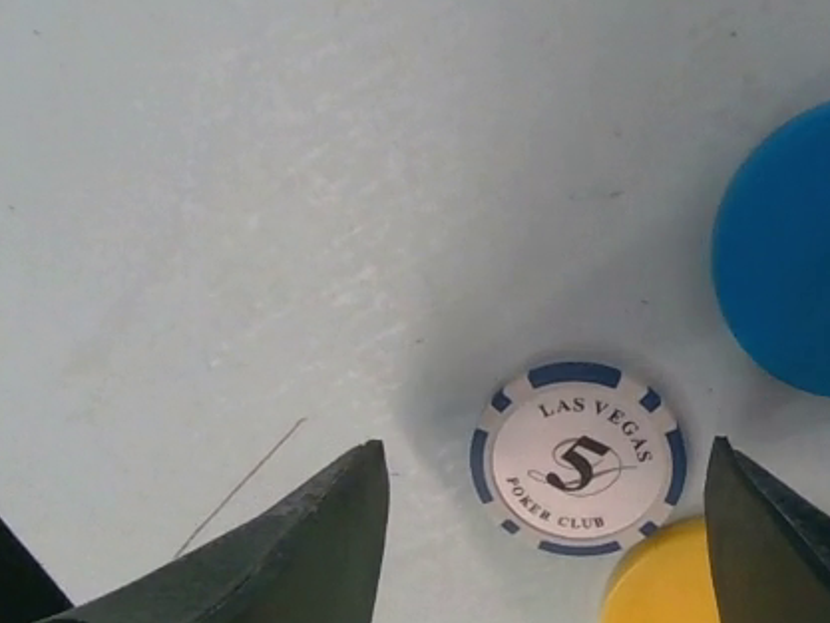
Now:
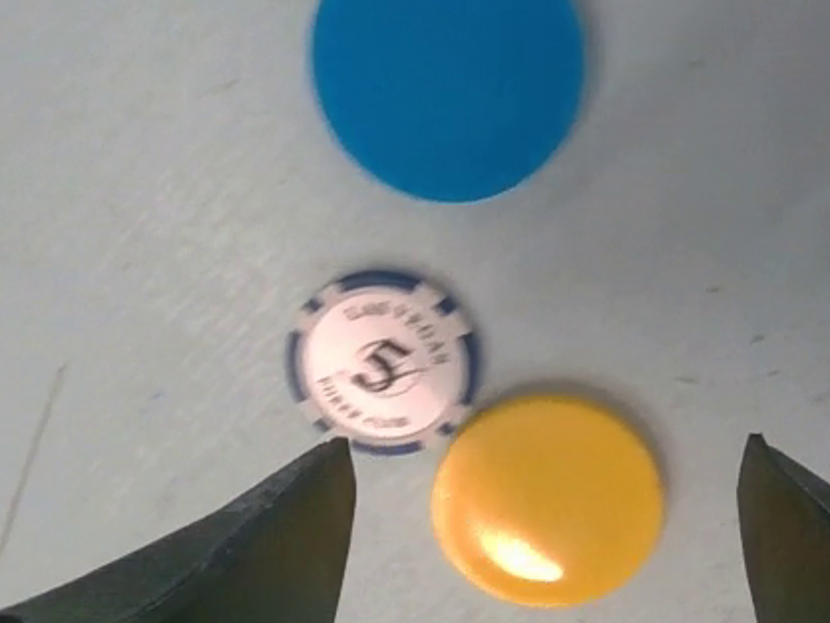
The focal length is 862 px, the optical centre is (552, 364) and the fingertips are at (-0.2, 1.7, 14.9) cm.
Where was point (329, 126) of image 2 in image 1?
[710, 271]
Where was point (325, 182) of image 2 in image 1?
[670, 316]
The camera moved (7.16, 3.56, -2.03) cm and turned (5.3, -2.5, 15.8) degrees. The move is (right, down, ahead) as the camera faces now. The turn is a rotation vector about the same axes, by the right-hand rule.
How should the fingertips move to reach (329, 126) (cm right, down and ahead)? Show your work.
In image 1: (710, 271)
Lens distortion: small
Without the rotation = (710, 271) rotated by (-5.3, 2.5, -15.8) degrees = (727, 305)
Shift in x = 727 - 329 = 398 px
Pixels from centre = 727 - 552 = 175 px
Depth = (focal length × move right - pixels from centre × move ahead) / shift = (862 × 7.16 - 175 × (-2.03)) / 398 = (6171.92 - (-355.25)) / 398 = 6527.17 / 398 = 16.4 cm
Right of the camera = (x - centre x) × depth / focal length = (329 - 552) × 16.4 / 862 = -4.2 cm
Down from the camera = (y - centre y) × depth / focal length = (126 - 364) × 16.4 / 862 = -4.5 cm
From the fingertips = (right, down, depth) - fingertips = (-4.2, -4.5, 16.4) - (-0.2, 1.7, 14.9) = (-4.0, -6.2, 1.5) cm
Is that point where the fingertips would close? no
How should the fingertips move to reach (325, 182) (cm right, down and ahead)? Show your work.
In image 1: (670, 316)
Lens distortion: small
Without the rotation = (670, 316) rotated by (-5.3, 2.5, -15.8) degrees = (701, 359)
Shift in x = 701 - 325 = 376 px
Pixels from centre = 701 - 552 = 149 px
Depth = (focal length × move right - pixels from centre × move ahead) / shift = (862 × 7.16 - 149 × (-2.03)) / 376 = (6171.92 - (-302.47)) / 376 = 6474.39 / 376 = 17.2 cm
Right of the camera = (x - centre x) × depth / focal length = (325 - 552) × 17.2 / 862 = -4.5 cm
Down from the camera = (y - centre y) × depth / focal length = (182 - 364) × 17.2 / 862 = -3.6 cm
From the fingertips = (right, down, depth) - fingertips = (-4.5, -3.6, 17.2) - (-0.2, 1.7, 14.9) = (-4.3, -5.3, 2.3) cm
Is that point where the fingertips would close? no
